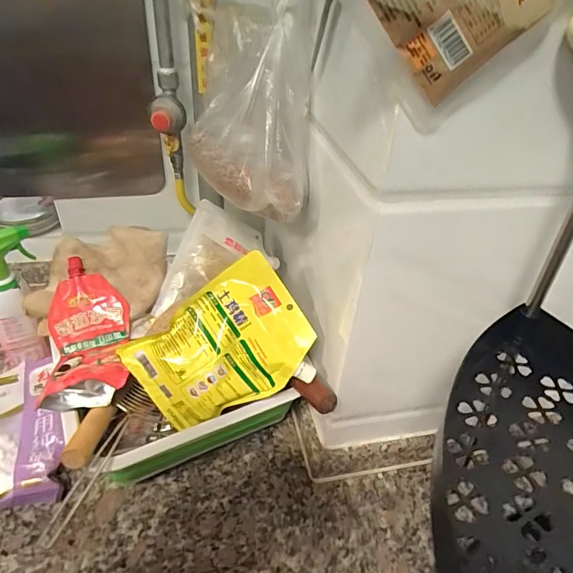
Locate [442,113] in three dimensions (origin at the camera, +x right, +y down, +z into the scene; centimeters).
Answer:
(11.3, -12.6, 30.7)

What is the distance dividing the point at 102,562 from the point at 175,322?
283mm

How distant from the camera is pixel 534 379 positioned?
36.7cm

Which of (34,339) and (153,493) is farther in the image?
(34,339)

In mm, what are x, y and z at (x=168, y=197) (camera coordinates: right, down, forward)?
(-227, -173, 819)

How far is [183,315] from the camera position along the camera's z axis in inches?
19.74

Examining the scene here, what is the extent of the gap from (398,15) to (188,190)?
0.639m

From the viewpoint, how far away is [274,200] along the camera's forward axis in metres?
0.447

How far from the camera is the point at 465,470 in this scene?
0.296 metres

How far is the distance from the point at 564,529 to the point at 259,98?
449mm

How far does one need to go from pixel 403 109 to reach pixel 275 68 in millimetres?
206

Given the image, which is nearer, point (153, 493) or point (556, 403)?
point (556, 403)

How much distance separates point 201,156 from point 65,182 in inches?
27.15

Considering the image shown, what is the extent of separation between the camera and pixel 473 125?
0.328m

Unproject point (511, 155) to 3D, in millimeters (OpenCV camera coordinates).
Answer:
(192, -112, 362)

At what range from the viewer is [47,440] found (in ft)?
1.876

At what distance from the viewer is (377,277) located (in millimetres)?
416

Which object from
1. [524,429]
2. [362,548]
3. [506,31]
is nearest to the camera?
[506,31]

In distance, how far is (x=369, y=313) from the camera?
17.70 inches

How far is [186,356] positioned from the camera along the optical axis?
0.498 meters

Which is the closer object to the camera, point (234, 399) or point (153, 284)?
point (234, 399)

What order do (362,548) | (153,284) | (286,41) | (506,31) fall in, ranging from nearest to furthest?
1. (506,31)
2. (286,41)
3. (362,548)
4. (153,284)

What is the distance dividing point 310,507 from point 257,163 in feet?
1.408
